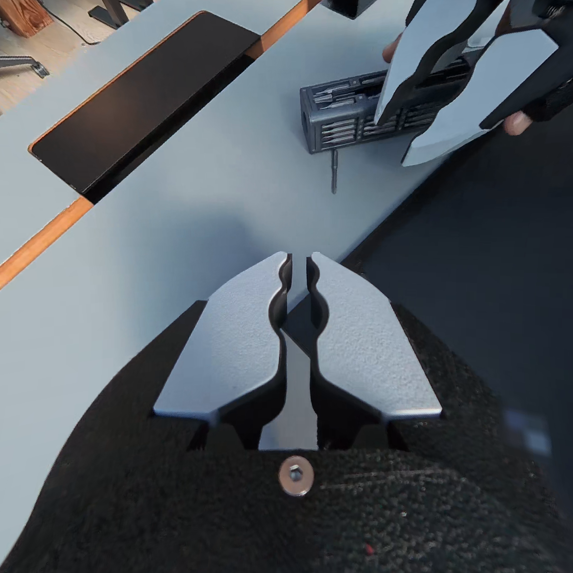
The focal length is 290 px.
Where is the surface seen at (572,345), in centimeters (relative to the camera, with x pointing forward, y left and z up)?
(17.2, -17.9, -3.6)

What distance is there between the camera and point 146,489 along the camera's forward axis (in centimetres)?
4.9

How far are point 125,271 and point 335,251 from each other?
0.559 feet

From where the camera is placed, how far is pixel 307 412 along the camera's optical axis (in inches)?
7.52

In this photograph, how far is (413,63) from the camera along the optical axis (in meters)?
0.167

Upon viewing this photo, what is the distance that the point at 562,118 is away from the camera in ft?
0.738

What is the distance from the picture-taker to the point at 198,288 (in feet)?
0.746

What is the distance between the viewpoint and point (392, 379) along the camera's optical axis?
6.9 centimetres

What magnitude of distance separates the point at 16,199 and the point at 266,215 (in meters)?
0.235

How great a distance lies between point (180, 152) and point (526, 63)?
10.21 inches

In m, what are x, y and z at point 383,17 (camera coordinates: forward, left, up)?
(0.305, -0.109, 0.299)

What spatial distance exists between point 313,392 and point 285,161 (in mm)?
230

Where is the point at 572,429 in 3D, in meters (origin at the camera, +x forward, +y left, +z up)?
(0.160, -0.164, -0.082)

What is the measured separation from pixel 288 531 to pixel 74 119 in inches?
15.58

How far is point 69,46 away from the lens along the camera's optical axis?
1.599 metres

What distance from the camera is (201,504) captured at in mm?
47

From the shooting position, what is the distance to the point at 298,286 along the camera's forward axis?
0.219 meters

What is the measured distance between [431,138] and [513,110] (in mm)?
43
